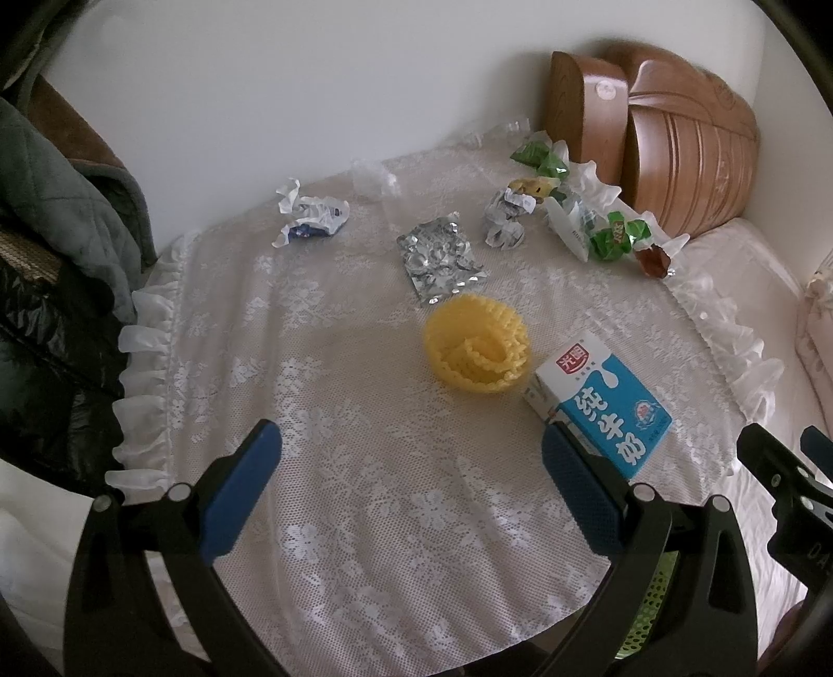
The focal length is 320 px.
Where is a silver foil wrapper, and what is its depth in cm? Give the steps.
Pixel: (438, 262)
Endpoints: (407, 273), (470, 244)
Span in the image = √((470 - 407)² + (273 - 244)²) = 69 px
True span ≈ 7.3 cm
Distance = focal length × true span / span in the image = 320 × 7.3 / 69 = 33.9 cm
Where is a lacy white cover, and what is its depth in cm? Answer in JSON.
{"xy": [409, 537], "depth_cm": 19.3}
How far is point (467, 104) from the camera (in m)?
0.41
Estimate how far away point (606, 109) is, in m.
0.35
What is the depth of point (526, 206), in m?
0.30
